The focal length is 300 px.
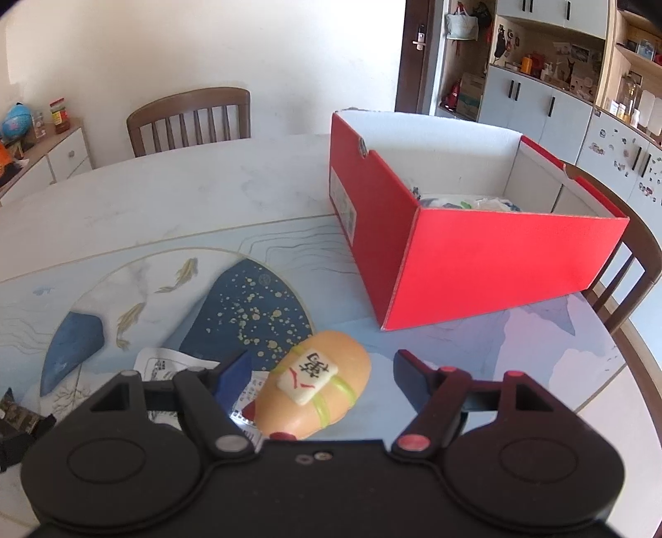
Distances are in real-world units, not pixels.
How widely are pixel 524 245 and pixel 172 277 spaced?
29.0 cm

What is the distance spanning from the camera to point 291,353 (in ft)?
0.538

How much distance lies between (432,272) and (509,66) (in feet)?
8.512

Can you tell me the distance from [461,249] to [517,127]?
2.218 meters

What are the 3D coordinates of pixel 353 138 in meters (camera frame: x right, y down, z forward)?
(0.026, -0.123, 0.243)

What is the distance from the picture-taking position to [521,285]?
8.70 inches

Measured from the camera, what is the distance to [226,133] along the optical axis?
1.012m

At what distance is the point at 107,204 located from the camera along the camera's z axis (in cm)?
36.0

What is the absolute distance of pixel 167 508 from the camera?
0.035 metres

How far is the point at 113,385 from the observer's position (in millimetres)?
73

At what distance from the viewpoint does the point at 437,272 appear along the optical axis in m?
0.187

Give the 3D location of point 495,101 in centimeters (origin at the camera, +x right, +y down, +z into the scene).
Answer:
(129.3, -136.1, 174.4)

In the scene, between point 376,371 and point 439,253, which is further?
point 376,371

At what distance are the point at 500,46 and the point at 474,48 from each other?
429 millimetres

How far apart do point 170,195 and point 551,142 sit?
209.1 centimetres

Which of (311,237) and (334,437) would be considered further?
(311,237)

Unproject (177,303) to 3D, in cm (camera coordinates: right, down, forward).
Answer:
(-12.2, 1.7, 23.9)

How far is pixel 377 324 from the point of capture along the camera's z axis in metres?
0.233

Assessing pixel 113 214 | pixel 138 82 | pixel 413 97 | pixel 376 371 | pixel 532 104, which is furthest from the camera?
pixel 413 97

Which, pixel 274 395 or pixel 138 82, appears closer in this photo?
pixel 274 395

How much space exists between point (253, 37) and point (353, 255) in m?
1.022

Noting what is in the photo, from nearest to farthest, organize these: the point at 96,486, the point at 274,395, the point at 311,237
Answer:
the point at 96,486 < the point at 274,395 < the point at 311,237

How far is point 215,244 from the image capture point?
0.295 meters
